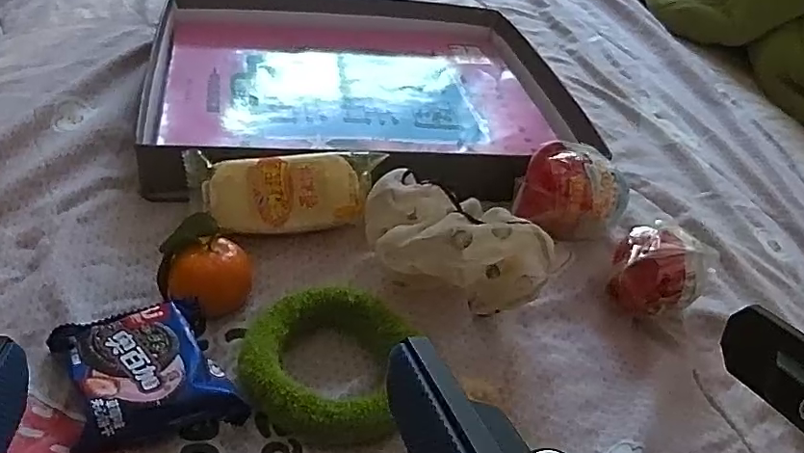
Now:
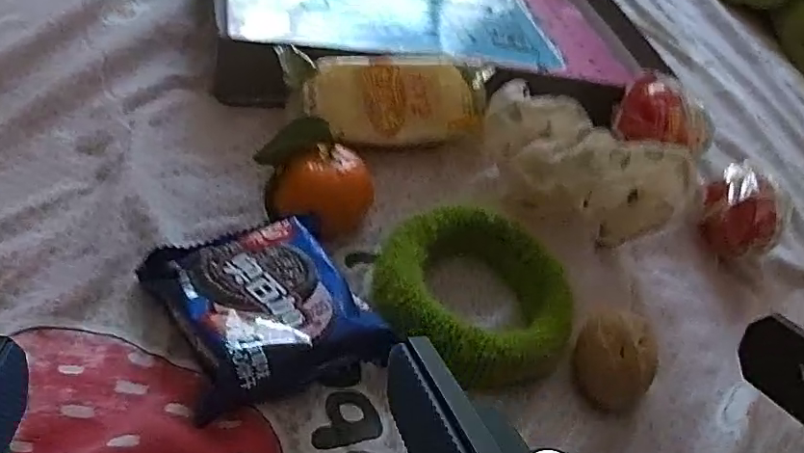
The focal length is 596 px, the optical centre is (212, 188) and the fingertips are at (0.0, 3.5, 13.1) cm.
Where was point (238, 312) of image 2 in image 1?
[109, 377]
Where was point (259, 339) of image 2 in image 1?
[118, 398]
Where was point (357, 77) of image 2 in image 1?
[248, 175]
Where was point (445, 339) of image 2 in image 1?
[280, 402]
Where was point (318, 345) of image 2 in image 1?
[166, 405]
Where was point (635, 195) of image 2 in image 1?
[495, 270]
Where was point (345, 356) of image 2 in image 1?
[195, 414]
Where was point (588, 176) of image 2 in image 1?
[439, 258]
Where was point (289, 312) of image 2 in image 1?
[148, 378]
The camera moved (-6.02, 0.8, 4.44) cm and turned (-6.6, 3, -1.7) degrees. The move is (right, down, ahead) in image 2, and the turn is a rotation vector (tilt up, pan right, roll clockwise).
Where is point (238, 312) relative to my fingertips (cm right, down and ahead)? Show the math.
Match in image 1: (109, 377)
Lens distortion: small
Without the rotation = (109, 377) rotated by (6.6, -3, 1.7) degrees = (75, 302)
Shift in x = 75 - 238 = -163 px
Pixels from centre = 75 - 212 = -137 px
Depth = (focal length * move right - pixels from centre * move ahead) / shift = (596 * (-6.02) - (-137) * 4.44) / (-163) = (-3587.92 - (-608.28)) / (-163) = -2979.64 / (-163) = 18.3 cm
Right of the camera = (x - centre x) * depth / focal length = (238 - 212) * 18.3 / 596 = 0.8 cm
Down from the camera = (y - centre y) * depth / focal length = (312 - 188) * 18.3 / 596 = 3.8 cm
From the fingertips = (right, down, depth) - fingertips = (0.8, 3.8, 18.3) - (0.0, 3.5, 13.1) = (0.8, 0.3, 5.2) cm
Between the fingers? no
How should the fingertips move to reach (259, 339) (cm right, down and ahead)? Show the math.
Match in image 1: (118, 398)
Lens distortion: small
Without the rotation = (118, 398) rotated by (6.6, -3, 1.7) degrees = (84, 322)
Shift in x = 84 - 259 = -175 px
Pixels from centre = 84 - 212 = -128 px
Depth = (focal length * move right - pixels from centre * move ahead) / shift = (596 * (-6.02) - (-128) * 4.44) / (-175) = (-3587.92 - (-568.32)) / (-175) = -3019.6 / (-175) = 17.3 cm
Right of the camera = (x - centre x) * depth / focal length = (259 - 212) * 17.3 / 596 = 1.4 cm
Down from the camera = (y - centre y) * depth / focal length = (339 - 188) * 17.3 / 596 = 4.4 cm
From the fingertips = (right, down, depth) - fingertips = (1.4, 4.4, 17.3) - (0.0, 3.5, 13.1) = (1.4, 0.9, 4.2) cm
Between the fingers? no
